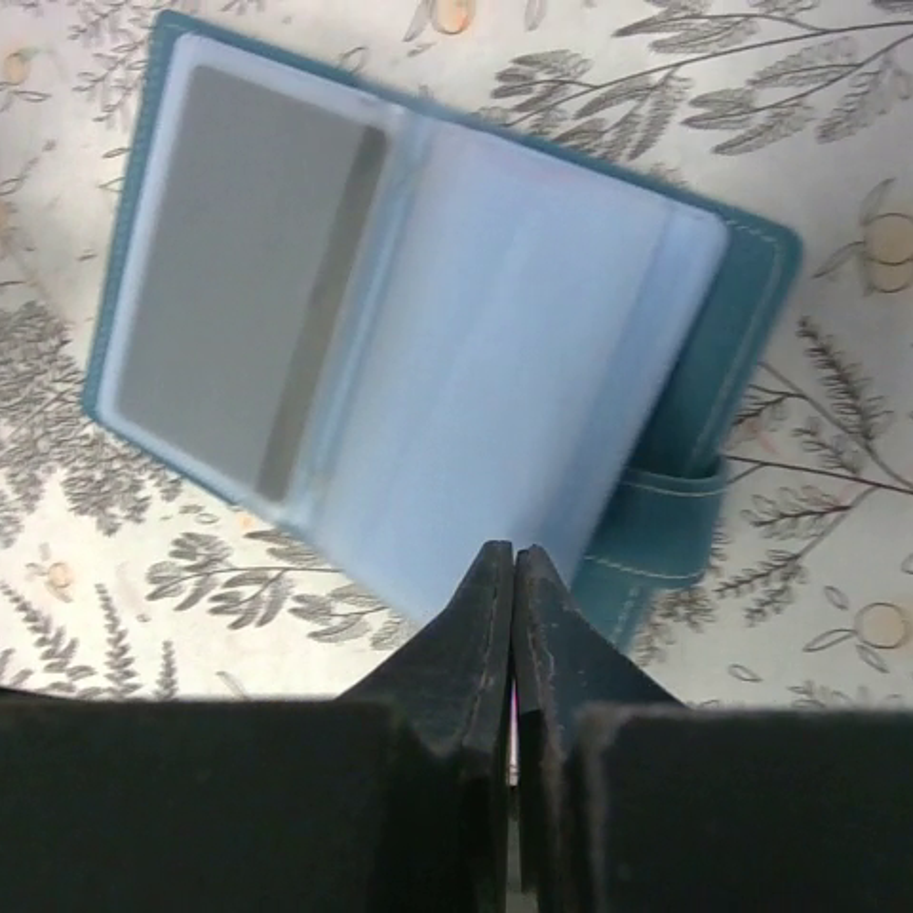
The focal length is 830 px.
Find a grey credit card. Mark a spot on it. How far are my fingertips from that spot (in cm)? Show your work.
Where the fingertips would meet: at (517, 567), depth ≈ 14.9 cm
Grey credit card: at (238, 280), depth ≈ 18.3 cm
Forward = object depth - fingertip depth = 18.3 - 14.9 = 3.4 cm
Right of the fingertips ≈ -6.2 cm
Down from the fingertips ≈ -6.0 cm
Distance = √(forward² + right² + down²) = √(3.4² + (-6.2)² + (-6.0)²) = 9.3 cm
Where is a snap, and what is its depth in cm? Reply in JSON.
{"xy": [668, 524], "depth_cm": 15.3}
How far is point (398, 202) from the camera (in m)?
0.165
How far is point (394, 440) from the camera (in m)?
0.171
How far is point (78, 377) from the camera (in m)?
0.224
